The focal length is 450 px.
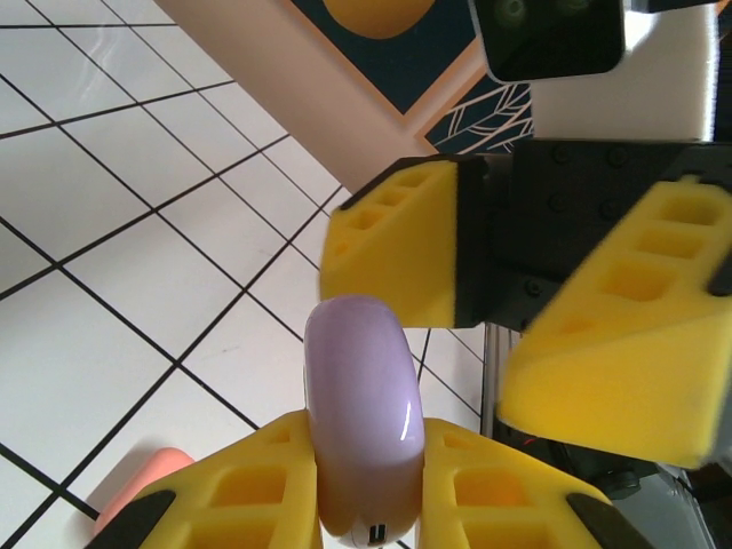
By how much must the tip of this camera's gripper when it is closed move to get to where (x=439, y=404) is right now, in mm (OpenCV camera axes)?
(81, 103, 395)

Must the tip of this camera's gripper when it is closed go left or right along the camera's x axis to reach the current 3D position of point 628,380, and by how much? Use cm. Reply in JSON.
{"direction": "right", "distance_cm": 4.2}

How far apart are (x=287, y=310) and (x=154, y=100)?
0.868ft

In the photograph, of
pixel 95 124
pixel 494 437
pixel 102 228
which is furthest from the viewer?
pixel 494 437

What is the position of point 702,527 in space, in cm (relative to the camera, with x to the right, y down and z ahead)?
(60.7, 44.9, 80.4)

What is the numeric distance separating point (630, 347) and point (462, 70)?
2.002 feet

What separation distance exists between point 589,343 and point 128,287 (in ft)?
1.047

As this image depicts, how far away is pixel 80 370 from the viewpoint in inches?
10.48

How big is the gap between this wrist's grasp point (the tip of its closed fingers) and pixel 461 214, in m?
0.083

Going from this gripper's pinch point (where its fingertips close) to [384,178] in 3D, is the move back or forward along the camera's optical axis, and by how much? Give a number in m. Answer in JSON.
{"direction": "forward", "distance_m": 0.057}

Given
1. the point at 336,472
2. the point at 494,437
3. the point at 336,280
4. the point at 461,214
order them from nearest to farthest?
1. the point at 336,472
2. the point at 336,280
3. the point at 461,214
4. the point at 494,437

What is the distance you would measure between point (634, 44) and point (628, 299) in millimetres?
80

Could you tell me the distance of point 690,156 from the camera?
0.348ft

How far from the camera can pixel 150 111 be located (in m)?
0.449

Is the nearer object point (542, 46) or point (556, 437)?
point (556, 437)

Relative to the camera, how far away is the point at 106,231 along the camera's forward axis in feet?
1.096

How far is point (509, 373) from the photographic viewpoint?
77 millimetres

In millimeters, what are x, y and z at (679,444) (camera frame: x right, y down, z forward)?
(55, 29, 78)

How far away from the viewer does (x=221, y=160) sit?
18.95 inches

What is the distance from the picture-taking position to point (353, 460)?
7.1 centimetres

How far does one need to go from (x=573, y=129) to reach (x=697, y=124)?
3.1 centimetres

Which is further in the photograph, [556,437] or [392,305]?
[392,305]

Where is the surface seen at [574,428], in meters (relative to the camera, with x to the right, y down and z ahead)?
(0.037, 0.026, 0.078)

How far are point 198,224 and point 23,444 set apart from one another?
0.726 feet

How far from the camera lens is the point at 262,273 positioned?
422mm

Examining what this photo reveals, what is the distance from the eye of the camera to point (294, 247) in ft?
1.571

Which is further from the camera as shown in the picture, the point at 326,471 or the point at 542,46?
the point at 542,46
